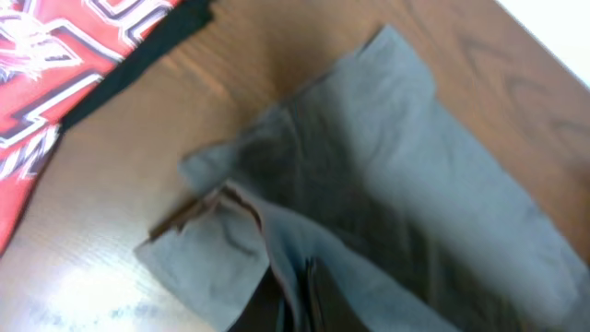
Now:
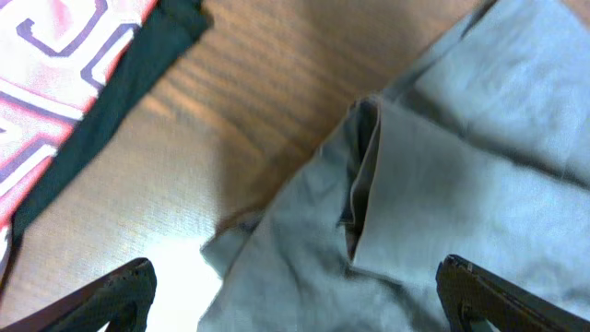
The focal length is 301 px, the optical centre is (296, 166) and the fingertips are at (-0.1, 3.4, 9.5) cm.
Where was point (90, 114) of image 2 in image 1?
[127, 59]
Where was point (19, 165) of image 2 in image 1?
[75, 83]
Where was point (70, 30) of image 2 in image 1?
[124, 2]
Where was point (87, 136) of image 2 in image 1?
[122, 73]
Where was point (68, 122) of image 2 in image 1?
[112, 61]
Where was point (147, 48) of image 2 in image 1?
[172, 25]
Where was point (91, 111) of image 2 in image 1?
[128, 57]
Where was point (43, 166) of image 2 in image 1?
[91, 87]
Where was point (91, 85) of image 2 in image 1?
[131, 41]
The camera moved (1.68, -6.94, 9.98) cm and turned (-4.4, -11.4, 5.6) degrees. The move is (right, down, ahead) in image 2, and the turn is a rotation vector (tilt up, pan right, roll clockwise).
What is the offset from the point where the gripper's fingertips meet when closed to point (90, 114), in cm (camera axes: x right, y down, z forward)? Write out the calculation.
In image 1: (127, 59)
Lens distortion: small
Without the rotation = (127, 59) rotated by (4.4, 11.4, -5.6) degrees = (186, 56)
Disparity in x = 186 − 90 = 96 px
Pixels from centre = 186 − 296 = -110 px
Depth = (focal length × move right − pixels from centre × move ahead) / disparity = (301 × 1.68 − (-110) × 9.98) / 96 = (505.68 − (-1097.8)) / 96 = 1603.48 / 96 = 16.7 cm
Right of the camera ≈ -11.6 cm
Down from the camera ≈ -2.9 cm
From the fingertips = (right, down, depth) − fingertips = (-11.6, -2.9, 16.7) − (-0.1, 3.4, 9.5) = (-11.5, -6.3, 7.2) cm
Between the fingers? no
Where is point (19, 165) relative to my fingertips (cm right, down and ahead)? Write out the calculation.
In image 1: (75, 83)
Lens distortion: small
Without the rotation = (75, 83) rotated by (4.4, 11.4, -5.6) degrees = (146, 86)
Disparity in x = 146 − 19 = 127 px
Pixels from centre = 146 − 296 = -150 px
Depth = (focal length × move right − pixels from centre × move ahead) / disparity = (301 × 1.68 − (-150) × 9.98) / 127 = (505.68 − (-1497)) / 127 = 2002.68 / 127 = 15.8 cm
Right of the camera ≈ -14.8 cm
Down from the camera ≈ -0.1 cm
From the fingertips = (right, down, depth) − fingertips = (-14.8, -0.1, 15.8) − (-0.1, 3.4, 9.5) = (-14.7, -3.5, 6.3) cm
Between the fingers? no
